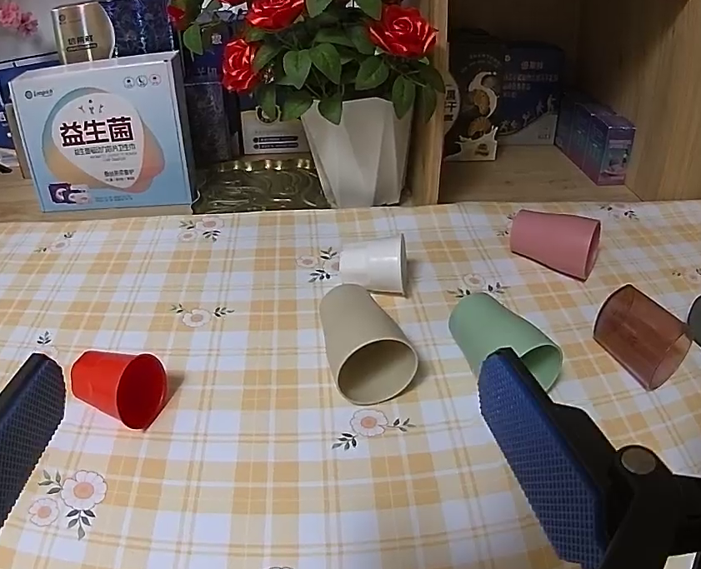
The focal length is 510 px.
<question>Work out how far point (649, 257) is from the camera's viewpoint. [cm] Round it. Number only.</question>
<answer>63</answer>
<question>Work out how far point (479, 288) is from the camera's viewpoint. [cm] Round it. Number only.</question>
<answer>58</answer>
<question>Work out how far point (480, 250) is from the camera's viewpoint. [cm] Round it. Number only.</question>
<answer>64</answer>
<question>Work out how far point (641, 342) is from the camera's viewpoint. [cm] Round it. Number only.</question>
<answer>43</answer>
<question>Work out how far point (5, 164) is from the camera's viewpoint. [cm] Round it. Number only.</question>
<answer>88</answer>
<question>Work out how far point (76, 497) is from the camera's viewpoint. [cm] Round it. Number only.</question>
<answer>34</answer>
